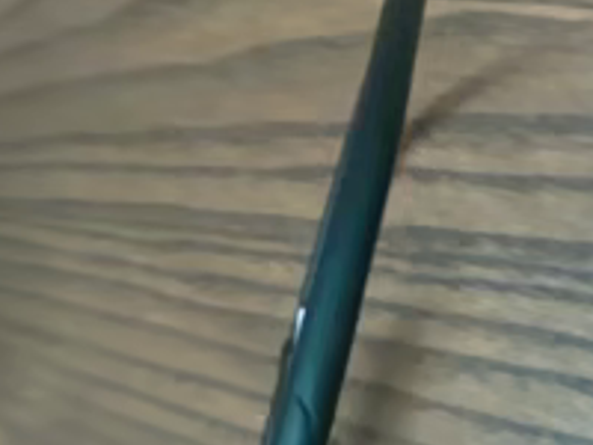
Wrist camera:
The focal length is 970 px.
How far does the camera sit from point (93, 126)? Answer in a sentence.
Point (93, 126) is at a depth of 23.9 centimeters.
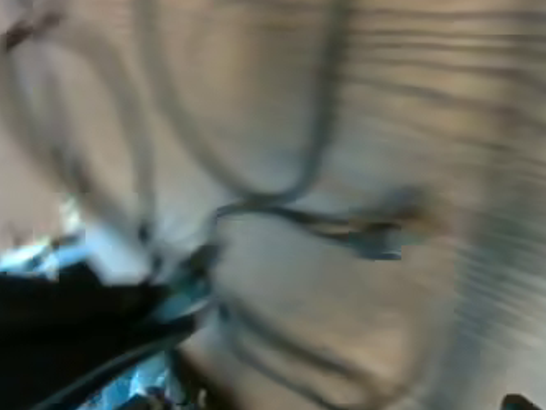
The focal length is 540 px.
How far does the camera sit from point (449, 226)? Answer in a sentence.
Point (449, 226) is at a depth of 15.7 centimeters.
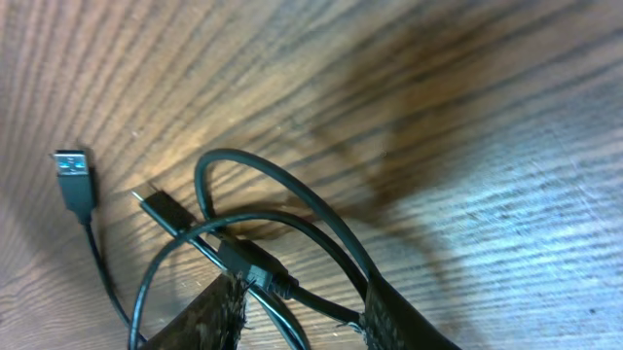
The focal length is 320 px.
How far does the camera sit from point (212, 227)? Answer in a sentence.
Point (212, 227) is at a depth of 14.3 centimeters.
